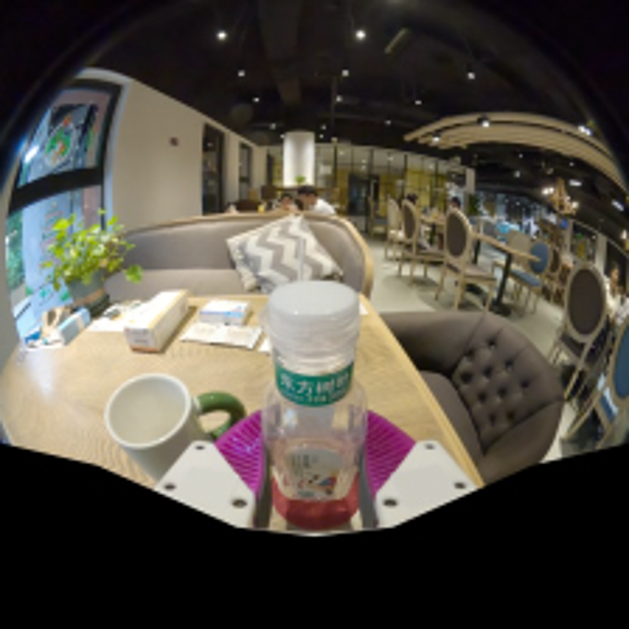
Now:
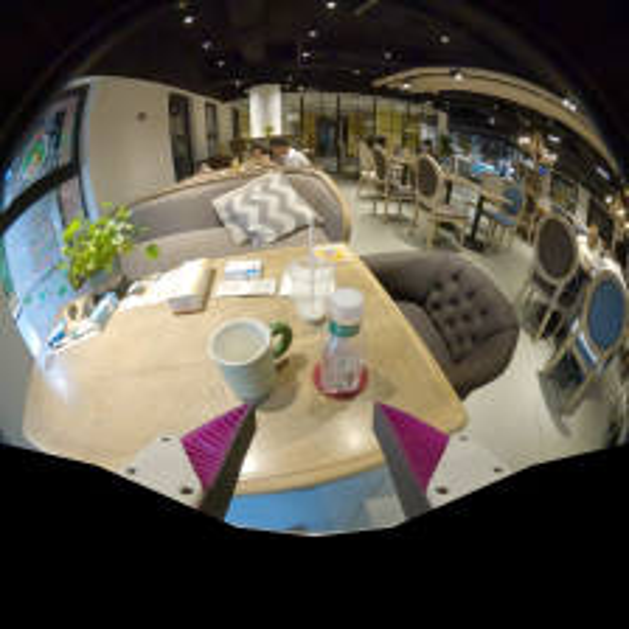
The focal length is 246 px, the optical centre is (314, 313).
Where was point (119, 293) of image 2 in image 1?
[94, 311]
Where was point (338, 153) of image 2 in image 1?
[368, 211]
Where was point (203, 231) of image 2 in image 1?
[213, 271]
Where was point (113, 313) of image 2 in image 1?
[82, 330]
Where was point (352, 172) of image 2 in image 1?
[380, 233]
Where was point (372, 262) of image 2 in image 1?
[394, 322]
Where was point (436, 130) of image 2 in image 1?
[464, 190]
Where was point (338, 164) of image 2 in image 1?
[367, 223]
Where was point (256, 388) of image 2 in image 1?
hidden
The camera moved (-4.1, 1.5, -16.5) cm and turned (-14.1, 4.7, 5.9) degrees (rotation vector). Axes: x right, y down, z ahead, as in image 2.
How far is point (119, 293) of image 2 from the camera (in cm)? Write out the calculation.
In image 1: (94, 311)
Lens distortion: too large to triangulate
Estimated depth ≈ 55.6 cm
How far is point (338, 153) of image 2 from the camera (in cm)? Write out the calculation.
In image 1: (368, 211)
Lens distortion: too large to triangulate
Estimated depth ≈ 508.6 cm
